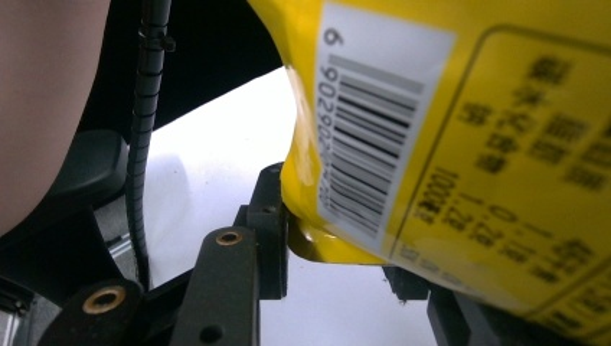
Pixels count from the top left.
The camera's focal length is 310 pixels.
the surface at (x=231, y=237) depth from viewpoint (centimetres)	7.6
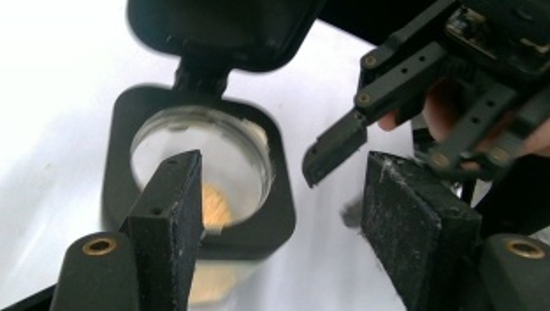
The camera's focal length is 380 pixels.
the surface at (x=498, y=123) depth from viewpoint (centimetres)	18.0
